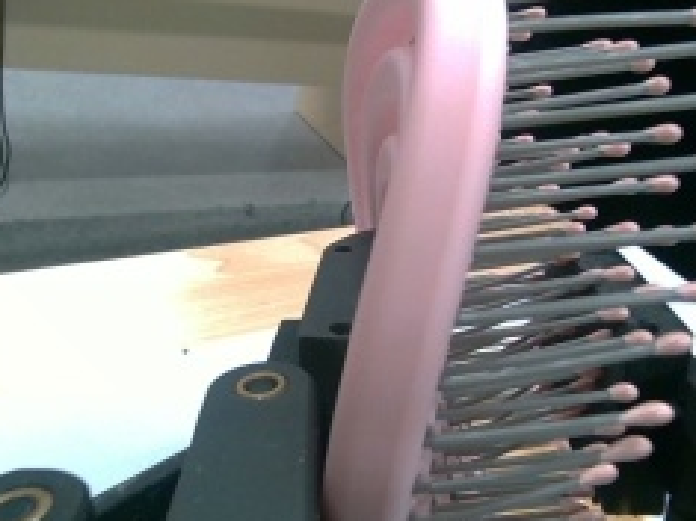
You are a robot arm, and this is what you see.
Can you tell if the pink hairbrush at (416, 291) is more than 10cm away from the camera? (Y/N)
N.
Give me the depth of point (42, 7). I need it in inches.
50.3in.
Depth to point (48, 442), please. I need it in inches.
10.2in.
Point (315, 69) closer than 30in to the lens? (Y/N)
N.
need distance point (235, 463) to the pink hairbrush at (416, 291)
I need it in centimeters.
2.5cm.
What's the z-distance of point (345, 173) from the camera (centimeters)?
200.7cm.
